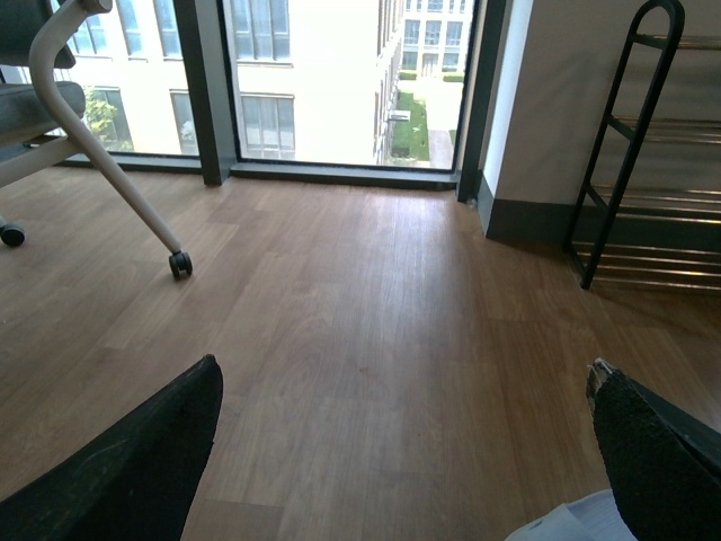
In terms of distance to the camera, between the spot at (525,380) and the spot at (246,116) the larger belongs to the spot at (246,116).
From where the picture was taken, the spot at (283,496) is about 57 centimeters away.
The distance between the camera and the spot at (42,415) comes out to 66 centimeters.
